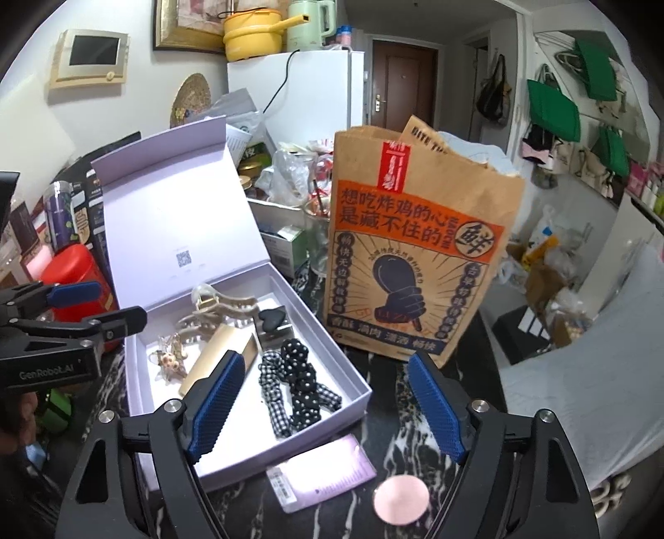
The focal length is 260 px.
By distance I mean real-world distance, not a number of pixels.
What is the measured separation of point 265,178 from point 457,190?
1.097 feet

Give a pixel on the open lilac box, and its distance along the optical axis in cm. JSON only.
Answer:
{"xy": [357, 384], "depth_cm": 22.3}

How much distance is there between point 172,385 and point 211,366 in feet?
0.261

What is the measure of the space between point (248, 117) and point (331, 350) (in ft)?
1.613

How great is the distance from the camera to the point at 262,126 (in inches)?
18.11

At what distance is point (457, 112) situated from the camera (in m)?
2.282

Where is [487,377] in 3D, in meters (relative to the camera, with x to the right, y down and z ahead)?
(0.203, 0.120, 0.263)

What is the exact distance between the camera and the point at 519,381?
1.619 feet

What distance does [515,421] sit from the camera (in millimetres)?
60

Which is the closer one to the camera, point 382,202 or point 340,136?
point 340,136

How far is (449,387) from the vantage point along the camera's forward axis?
0.272ft

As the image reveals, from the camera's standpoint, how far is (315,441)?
0.209 m

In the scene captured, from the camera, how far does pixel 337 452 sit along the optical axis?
19.8 cm

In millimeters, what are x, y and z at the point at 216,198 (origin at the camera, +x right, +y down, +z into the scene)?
(-159, -122, 329)

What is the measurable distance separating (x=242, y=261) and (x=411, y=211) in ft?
0.755

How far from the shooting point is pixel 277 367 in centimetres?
25.9

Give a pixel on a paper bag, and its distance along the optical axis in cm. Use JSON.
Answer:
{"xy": [419, 248], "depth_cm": 20.0}

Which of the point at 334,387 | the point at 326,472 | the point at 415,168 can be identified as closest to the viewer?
the point at 415,168

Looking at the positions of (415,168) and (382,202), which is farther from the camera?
(382,202)
